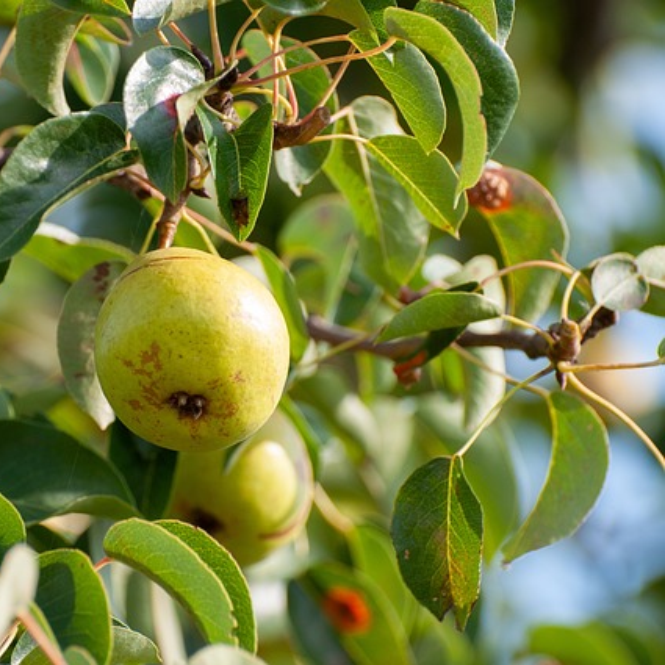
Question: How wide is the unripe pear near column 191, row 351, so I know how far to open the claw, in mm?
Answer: A gripper closing on the unripe pear near column 191, row 351 needs an opening of about 58 millimetres.

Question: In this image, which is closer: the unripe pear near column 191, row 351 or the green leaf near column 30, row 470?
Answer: The unripe pear near column 191, row 351 and the green leaf near column 30, row 470 differ in depth, and the closer of them is the unripe pear.

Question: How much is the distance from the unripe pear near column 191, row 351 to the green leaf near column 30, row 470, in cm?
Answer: As the crow flies, the unripe pear near column 191, row 351 to the green leaf near column 30, row 470 is 10.6 centimetres.

